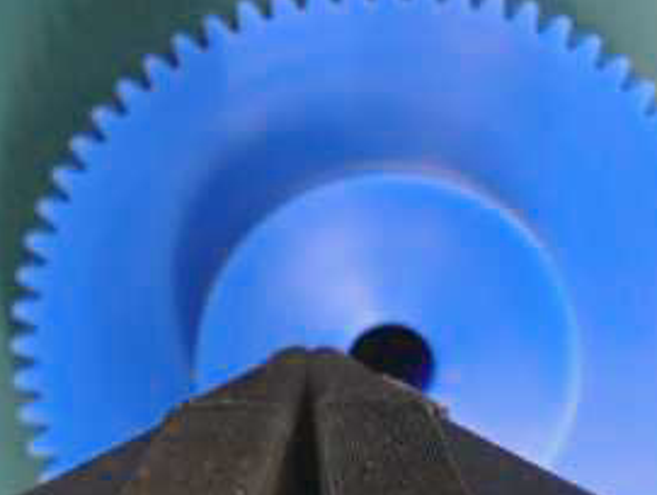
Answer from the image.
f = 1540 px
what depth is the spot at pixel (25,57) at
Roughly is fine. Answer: ~22 cm.
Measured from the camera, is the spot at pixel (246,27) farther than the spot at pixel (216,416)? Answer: Yes.
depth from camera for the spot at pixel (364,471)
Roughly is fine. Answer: ~12 cm.
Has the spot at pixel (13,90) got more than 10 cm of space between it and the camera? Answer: Yes.
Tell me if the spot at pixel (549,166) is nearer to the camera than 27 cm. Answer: Yes.
